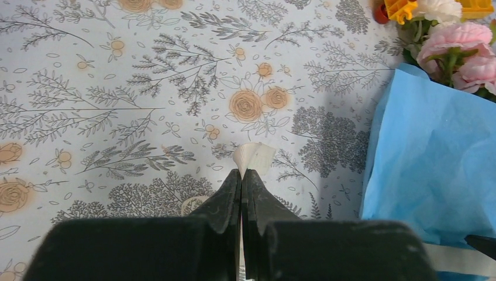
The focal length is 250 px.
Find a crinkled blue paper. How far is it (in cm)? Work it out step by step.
Location: (429, 181)
Opposite edges: (425, 241), (447, 87)
Apparent size = sqrt((447 - 425)**2 + (241 - 87)**2) = 156 px
Physical size ~ 15.0 cm
Depth = focal length * physical size / apparent size = 250 * 15.0 / 156 = 24.0 cm
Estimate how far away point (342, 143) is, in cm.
31.7
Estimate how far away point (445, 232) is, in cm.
23.8
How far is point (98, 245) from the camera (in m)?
0.031
